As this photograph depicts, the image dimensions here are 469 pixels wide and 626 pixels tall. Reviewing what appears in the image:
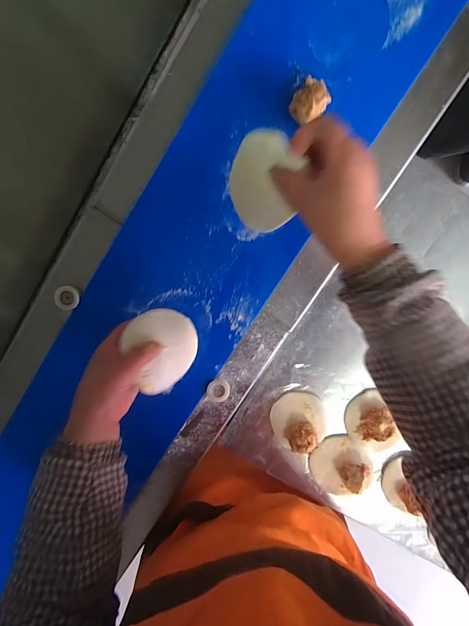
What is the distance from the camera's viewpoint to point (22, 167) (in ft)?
2.872

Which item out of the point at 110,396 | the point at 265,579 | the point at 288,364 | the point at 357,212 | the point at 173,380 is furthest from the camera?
the point at 288,364

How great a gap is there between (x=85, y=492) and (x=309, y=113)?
1.457ft

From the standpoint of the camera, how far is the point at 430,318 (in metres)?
0.260

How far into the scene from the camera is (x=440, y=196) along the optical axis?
438mm

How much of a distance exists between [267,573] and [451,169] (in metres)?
1.346

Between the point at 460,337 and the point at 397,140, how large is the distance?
26.9 centimetres

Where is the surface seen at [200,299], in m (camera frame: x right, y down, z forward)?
(-0.043, -0.017, 0.416)

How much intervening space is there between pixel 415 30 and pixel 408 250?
0.250 meters

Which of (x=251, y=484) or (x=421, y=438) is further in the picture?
(x=251, y=484)

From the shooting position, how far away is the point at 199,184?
40.1 centimetres

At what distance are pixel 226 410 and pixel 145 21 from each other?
1.022 meters

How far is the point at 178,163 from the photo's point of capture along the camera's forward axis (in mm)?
397

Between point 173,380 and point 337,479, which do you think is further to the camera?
point 337,479

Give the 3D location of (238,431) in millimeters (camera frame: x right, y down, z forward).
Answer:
(5, 176, 491)

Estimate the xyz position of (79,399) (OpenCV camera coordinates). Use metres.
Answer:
(-0.156, 0.088, 0.331)

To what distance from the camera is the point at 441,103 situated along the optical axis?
0.394 metres

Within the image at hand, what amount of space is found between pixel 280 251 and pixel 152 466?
1.076 ft

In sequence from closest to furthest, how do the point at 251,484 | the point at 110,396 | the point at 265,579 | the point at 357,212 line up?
the point at 265,579
the point at 357,212
the point at 110,396
the point at 251,484

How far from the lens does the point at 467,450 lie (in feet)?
0.818

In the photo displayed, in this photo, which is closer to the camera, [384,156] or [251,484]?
[384,156]

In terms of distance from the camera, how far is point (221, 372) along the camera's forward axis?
438 millimetres

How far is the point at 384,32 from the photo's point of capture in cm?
37.4
